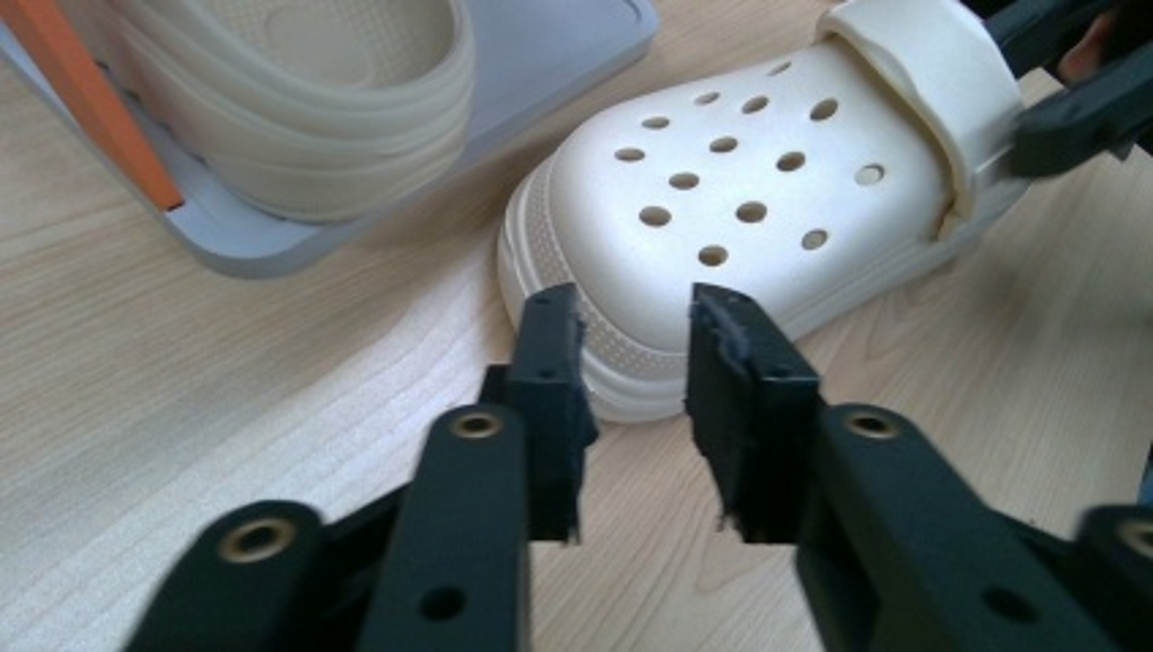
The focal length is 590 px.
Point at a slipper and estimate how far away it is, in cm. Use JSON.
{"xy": [798, 177], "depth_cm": 17.5}
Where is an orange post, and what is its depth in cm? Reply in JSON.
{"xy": [91, 85], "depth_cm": 15.3}
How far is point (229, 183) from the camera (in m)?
0.180
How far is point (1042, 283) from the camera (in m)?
0.309
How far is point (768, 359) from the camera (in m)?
0.080
